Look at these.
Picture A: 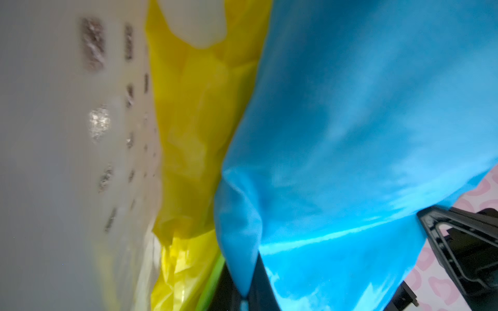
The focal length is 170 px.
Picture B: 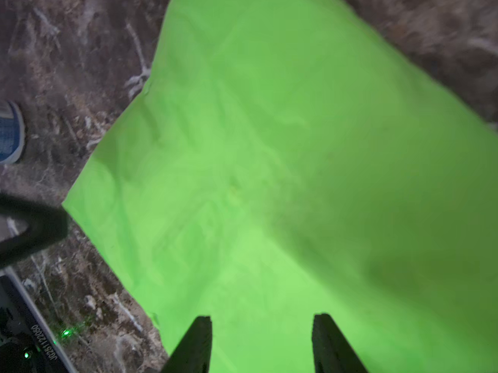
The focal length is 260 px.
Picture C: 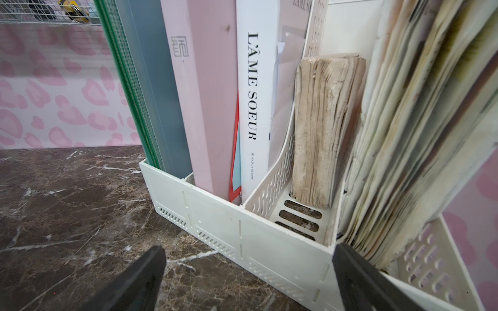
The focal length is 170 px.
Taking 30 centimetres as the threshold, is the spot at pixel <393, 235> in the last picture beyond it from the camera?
no
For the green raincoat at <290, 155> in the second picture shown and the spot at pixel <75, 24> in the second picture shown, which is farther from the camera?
the spot at pixel <75, 24> in the second picture shown
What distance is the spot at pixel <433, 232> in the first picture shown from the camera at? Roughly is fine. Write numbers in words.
fifteen centimetres
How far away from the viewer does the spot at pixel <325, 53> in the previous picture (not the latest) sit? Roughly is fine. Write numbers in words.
thirteen centimetres
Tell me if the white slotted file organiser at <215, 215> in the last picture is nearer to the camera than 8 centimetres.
no
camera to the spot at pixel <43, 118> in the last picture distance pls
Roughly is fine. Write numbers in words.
forty-seven centimetres
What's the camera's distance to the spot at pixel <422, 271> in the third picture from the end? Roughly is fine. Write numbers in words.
fifty-four centimetres
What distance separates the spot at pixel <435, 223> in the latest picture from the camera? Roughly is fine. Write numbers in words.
sixteen centimetres
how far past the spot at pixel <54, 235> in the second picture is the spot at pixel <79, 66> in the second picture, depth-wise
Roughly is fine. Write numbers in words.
twelve centimetres
